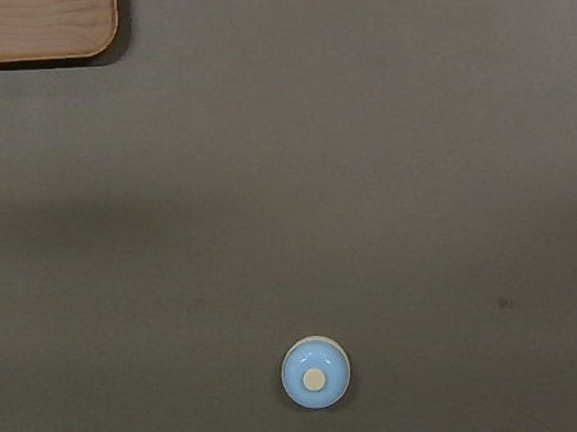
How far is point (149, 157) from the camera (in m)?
0.849
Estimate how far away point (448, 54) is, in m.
0.856
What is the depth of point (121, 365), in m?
0.835
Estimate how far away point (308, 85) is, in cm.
85.0
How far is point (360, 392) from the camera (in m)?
0.831
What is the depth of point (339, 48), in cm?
85.5
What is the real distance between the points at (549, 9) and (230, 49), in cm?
31.5
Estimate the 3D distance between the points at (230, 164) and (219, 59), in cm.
10.3
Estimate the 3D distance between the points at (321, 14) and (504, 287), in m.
0.317
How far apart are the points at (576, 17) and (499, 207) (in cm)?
20.1
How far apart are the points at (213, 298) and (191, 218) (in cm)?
7.9
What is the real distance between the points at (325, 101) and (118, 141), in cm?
20.3
